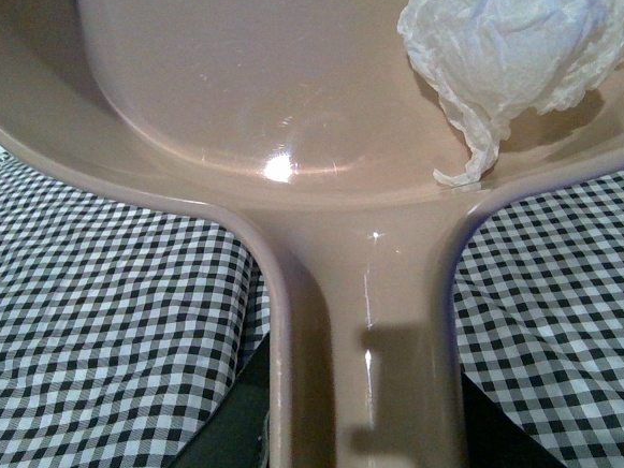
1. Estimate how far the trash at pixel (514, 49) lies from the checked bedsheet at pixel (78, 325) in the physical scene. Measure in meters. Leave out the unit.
0.472
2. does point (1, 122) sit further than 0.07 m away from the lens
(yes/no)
Yes.
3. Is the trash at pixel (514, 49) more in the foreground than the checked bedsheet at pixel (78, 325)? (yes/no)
Yes.
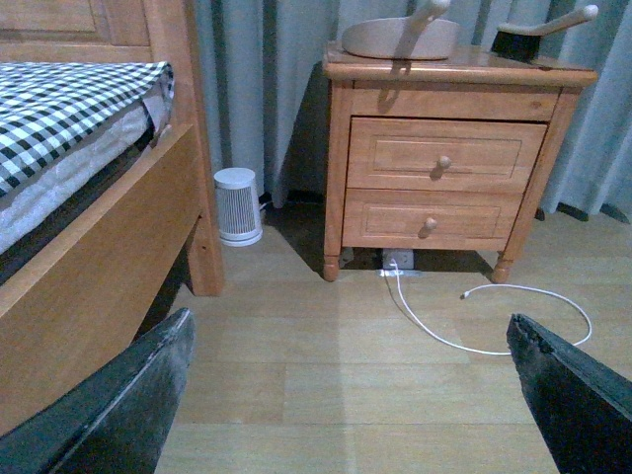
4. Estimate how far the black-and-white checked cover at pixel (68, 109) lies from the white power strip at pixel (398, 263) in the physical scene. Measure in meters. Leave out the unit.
0.803
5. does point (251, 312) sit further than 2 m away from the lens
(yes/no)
No.
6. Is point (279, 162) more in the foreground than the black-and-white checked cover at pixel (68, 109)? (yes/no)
No.
